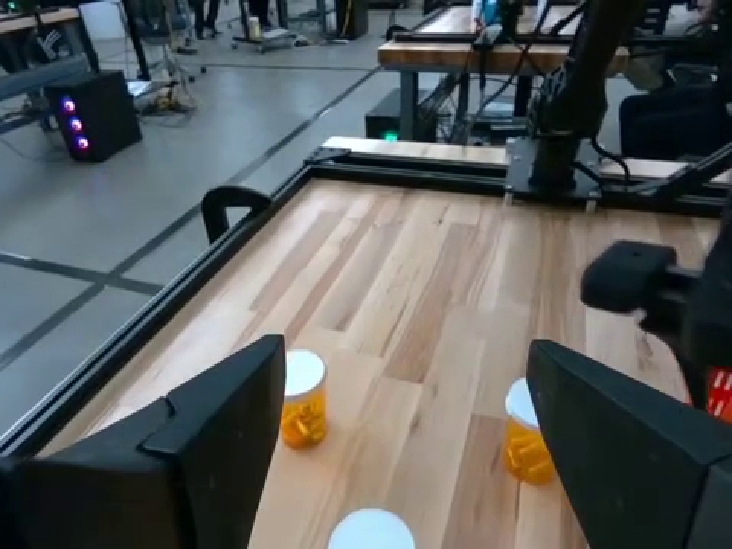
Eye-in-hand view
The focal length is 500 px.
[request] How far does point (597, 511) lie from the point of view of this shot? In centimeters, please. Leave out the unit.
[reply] 8.1
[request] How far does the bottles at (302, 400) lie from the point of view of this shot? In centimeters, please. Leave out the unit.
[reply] 34.5
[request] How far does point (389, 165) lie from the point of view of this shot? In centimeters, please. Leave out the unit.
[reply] 79.0
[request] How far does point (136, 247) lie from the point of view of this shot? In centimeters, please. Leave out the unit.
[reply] 229.0
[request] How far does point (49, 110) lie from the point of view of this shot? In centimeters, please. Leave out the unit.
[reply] 330.7
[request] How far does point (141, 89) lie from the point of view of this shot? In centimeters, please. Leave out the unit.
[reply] 379.2
